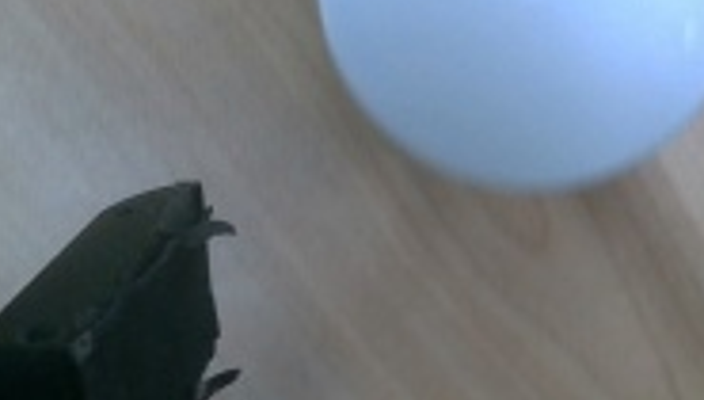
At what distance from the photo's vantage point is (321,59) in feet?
0.426

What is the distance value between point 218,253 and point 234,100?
26 mm

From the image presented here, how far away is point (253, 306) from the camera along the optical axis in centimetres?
14.4

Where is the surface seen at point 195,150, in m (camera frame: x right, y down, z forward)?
(-0.025, -0.008, 0.136)

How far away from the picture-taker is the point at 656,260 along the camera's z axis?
0.439ft

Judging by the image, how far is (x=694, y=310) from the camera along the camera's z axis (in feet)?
0.445

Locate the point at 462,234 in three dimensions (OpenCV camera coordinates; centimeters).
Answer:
(1.8, 0.6, 13.6)

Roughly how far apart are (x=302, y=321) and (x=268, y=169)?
0.090ft

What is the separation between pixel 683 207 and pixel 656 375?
3.1cm

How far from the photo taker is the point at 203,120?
13.5 centimetres

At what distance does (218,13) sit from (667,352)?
0.093 meters

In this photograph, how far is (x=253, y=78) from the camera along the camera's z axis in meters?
0.132

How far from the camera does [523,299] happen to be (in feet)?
0.454

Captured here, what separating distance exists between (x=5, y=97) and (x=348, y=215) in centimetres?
5.8

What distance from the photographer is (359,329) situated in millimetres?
143

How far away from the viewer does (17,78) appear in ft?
0.446

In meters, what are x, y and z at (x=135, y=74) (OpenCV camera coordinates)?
(-0.034, -0.020, 0.134)
